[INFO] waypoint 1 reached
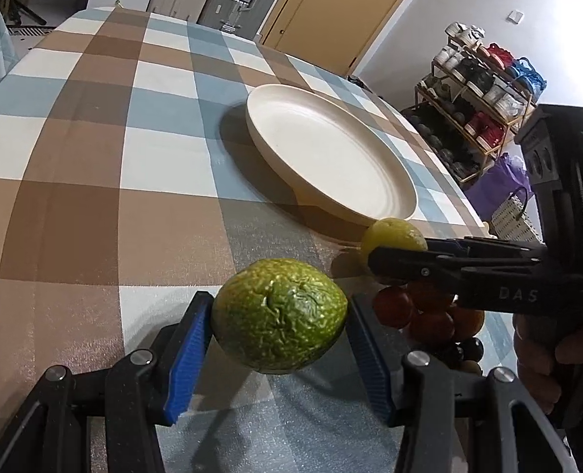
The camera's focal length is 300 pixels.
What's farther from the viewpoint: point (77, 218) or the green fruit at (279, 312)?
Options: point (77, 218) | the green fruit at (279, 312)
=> point (77, 218)
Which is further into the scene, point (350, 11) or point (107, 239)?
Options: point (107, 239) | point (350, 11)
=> point (350, 11)
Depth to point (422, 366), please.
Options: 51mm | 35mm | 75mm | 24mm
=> 75mm
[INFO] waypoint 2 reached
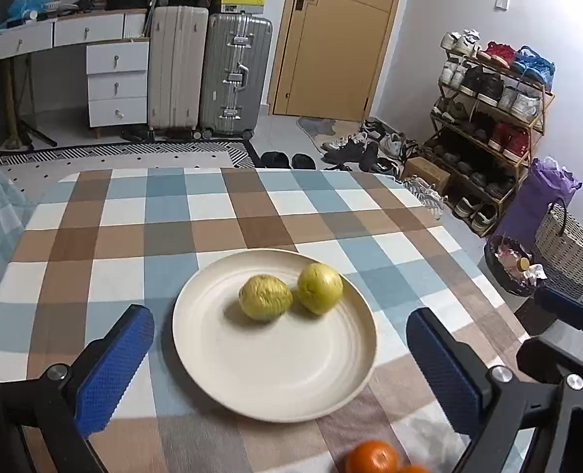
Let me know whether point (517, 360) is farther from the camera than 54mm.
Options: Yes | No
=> Yes
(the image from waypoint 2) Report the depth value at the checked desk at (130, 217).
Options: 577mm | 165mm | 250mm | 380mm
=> 380mm
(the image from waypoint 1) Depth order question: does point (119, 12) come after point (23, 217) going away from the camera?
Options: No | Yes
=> Yes
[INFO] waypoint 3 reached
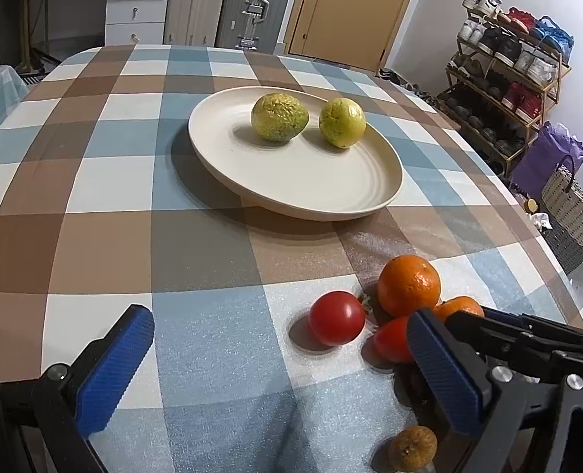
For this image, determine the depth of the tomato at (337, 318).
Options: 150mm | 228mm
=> 150mm
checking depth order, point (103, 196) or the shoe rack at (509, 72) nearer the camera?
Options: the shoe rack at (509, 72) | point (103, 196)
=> point (103, 196)
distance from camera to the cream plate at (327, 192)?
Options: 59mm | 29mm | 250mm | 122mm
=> 250mm
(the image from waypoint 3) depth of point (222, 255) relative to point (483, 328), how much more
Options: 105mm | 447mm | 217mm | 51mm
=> 51mm
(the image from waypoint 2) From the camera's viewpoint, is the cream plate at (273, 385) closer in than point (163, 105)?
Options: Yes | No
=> Yes
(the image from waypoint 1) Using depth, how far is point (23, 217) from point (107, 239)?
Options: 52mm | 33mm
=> 52mm
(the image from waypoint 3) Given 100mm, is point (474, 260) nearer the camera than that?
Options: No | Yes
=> No
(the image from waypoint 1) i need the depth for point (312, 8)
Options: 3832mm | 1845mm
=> 1845mm
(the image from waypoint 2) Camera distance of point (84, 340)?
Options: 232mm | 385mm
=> 232mm
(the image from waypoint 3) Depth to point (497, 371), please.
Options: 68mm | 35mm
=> 68mm
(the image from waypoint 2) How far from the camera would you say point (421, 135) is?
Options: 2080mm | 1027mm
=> 2080mm
